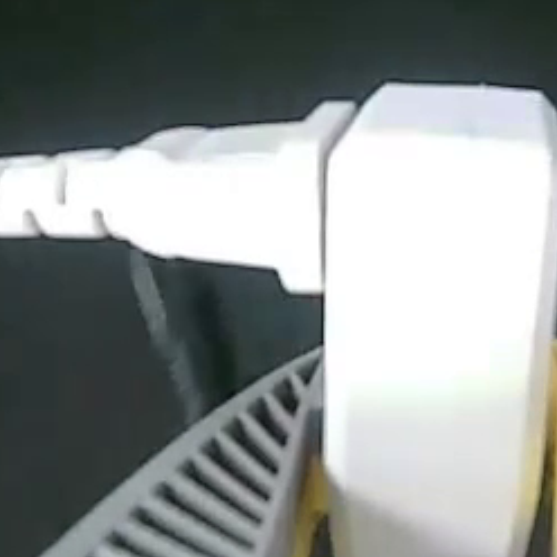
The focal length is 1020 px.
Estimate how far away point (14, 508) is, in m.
0.228
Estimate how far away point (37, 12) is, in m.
0.257
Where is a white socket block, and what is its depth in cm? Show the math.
Position in the image: (445, 214)
Endpoints: (326, 345), (548, 362)
Span in the image = sqrt((548 - 326)^2 + (362 - 345)^2) = 223 px
True span: about 2.2 cm
Depth = focal length * true span / span in the image = 1020 * 2.2 / 223 = 10.1 cm
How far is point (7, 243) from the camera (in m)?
0.243
